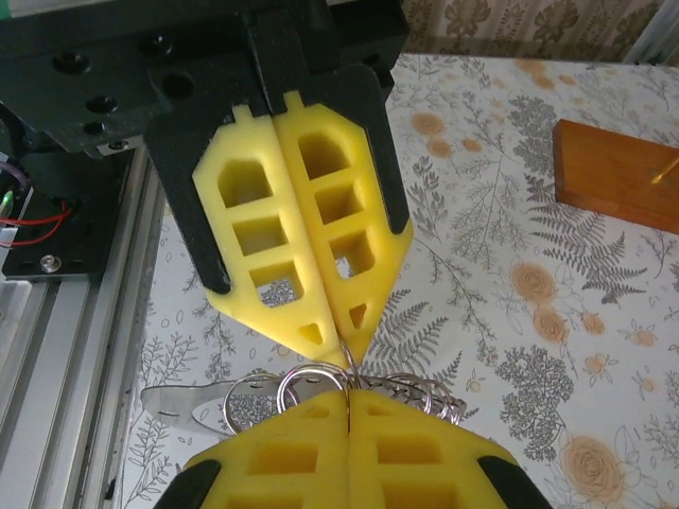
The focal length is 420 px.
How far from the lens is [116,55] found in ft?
0.277

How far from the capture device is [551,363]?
323 millimetres

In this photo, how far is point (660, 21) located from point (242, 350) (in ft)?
2.561

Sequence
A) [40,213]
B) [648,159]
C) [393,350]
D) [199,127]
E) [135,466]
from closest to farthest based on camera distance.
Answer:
[199,127] < [135,466] < [393,350] < [40,213] < [648,159]

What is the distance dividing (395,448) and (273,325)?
0.037m

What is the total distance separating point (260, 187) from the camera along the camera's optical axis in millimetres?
98

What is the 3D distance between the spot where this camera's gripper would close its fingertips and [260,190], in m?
0.055

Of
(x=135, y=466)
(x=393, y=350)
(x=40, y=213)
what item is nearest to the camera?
(x=135, y=466)

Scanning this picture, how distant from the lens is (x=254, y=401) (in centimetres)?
28.4

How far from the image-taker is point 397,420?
75 millimetres

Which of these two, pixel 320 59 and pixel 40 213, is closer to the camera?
pixel 320 59

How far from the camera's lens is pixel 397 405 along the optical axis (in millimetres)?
81

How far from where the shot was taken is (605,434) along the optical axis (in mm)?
296

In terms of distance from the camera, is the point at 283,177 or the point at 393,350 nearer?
the point at 283,177

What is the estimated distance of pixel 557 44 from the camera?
0.652 m

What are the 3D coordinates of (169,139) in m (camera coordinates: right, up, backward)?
(-0.036, 0.024, -0.085)

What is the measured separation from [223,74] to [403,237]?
0.180ft

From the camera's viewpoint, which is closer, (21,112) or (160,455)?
(21,112)

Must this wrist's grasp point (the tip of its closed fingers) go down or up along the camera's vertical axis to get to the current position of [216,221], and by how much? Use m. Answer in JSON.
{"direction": "up", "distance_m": 0.043}

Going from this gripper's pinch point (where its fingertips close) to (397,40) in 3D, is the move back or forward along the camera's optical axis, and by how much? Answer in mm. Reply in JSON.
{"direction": "forward", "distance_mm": 29}

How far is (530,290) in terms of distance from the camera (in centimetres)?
35.9

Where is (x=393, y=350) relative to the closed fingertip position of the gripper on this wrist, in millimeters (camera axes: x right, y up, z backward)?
(37, -38, -222)

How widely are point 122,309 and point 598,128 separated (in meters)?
0.526

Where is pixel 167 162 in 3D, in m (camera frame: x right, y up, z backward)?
(-0.036, 0.019, -0.085)

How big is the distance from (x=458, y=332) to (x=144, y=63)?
295mm

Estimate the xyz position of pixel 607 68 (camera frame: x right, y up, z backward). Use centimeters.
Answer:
(38.2, 26.8, -59.1)

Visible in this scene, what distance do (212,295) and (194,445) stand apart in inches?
8.65
